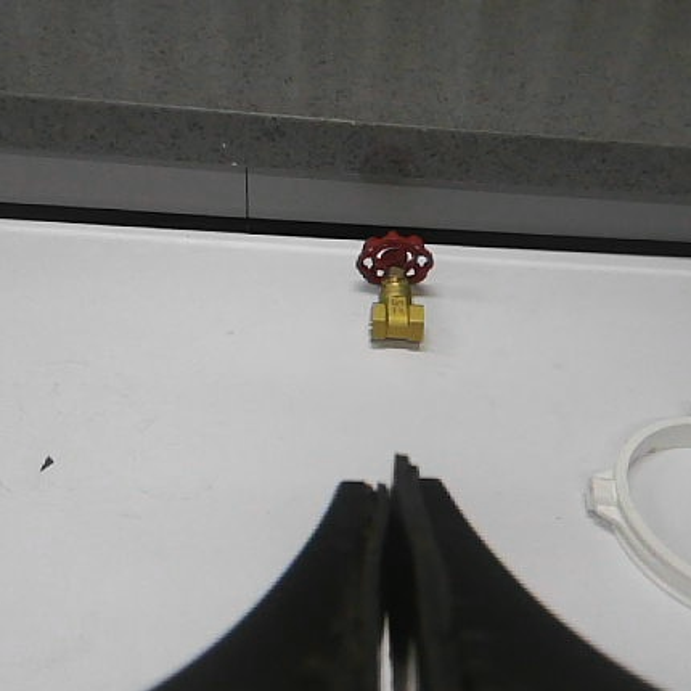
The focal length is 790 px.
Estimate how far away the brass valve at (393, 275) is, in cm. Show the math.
Physical size ≈ 7.3 cm
Edge pixels: (389, 339), (397, 233)
Size in pixels = sqrt((397 - 389)^2 + (339 - 233)^2) = 106 px
Distance = focal length * physical size / size in pixels = 790 * 7.3 / 106 = 54.4 cm
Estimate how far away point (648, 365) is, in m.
0.518
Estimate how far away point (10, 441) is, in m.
0.424
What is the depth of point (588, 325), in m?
0.545
